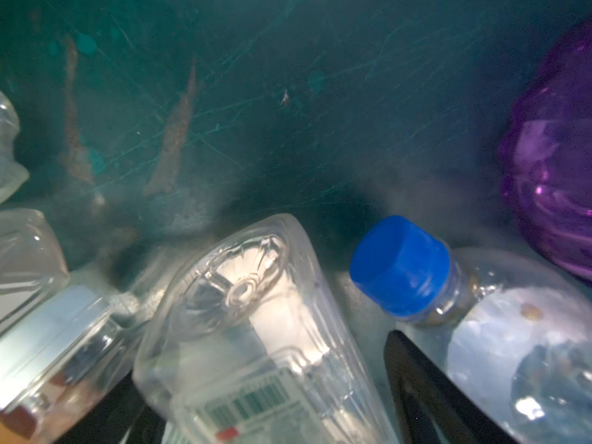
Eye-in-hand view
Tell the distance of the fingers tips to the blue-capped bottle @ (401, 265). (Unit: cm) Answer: 5 centimetres
